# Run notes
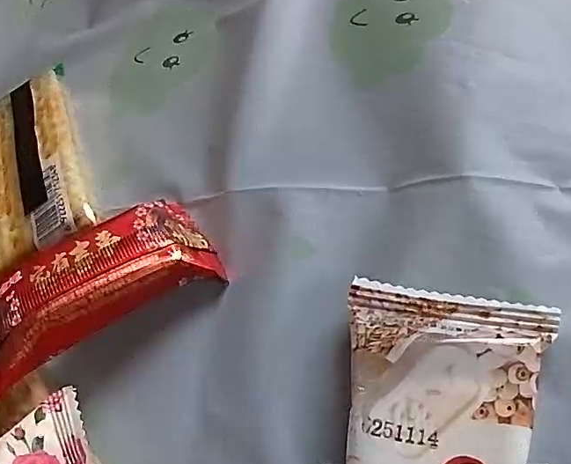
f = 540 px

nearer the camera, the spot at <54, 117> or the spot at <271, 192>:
the spot at <271, 192>
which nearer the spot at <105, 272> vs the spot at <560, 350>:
the spot at <560, 350>
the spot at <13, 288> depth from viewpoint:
13.6 cm
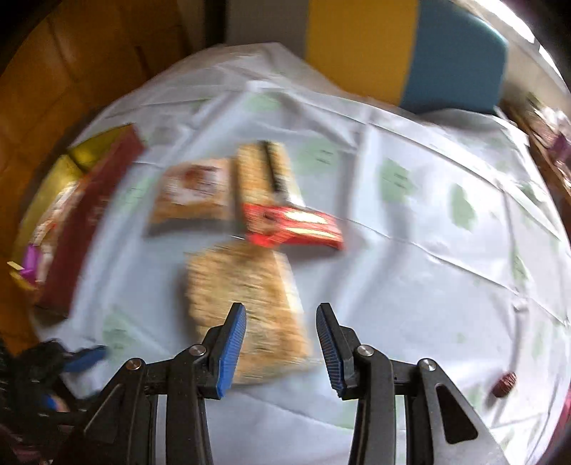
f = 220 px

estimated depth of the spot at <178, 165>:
19.8 cm
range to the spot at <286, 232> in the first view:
14.9 cm
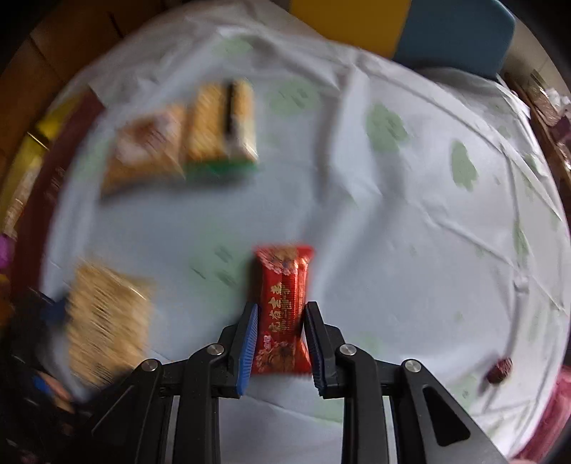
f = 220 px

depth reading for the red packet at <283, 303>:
10.7 cm
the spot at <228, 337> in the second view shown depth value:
8.5 cm
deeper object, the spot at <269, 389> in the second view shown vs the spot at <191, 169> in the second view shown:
the spot at <191, 169> in the second view shown
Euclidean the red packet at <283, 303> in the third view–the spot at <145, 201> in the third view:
13.3 cm
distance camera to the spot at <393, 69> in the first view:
16.9 cm
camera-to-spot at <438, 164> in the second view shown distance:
21.4 cm
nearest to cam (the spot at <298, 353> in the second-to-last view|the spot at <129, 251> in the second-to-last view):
the spot at <298, 353> in the second-to-last view
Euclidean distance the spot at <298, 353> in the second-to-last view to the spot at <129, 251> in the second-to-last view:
18.4 cm
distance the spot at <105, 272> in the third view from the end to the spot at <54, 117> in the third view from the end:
8.4 cm
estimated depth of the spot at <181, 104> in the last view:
16.8 cm
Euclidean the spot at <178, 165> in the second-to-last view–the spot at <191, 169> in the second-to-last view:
2.1 cm
